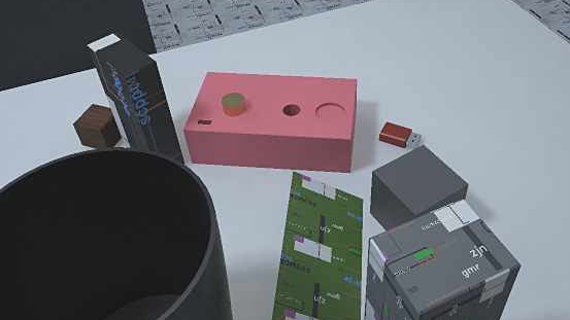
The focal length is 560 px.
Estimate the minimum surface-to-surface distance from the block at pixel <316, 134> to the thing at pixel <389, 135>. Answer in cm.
roughly 2.1cm
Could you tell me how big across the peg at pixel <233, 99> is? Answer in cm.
roughly 1.8cm
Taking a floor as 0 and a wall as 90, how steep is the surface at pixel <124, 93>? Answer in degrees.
roughly 90 deg
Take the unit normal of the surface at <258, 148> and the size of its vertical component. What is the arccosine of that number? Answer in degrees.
roughly 90 deg
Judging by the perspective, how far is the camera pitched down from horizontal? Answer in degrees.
roughly 46 deg
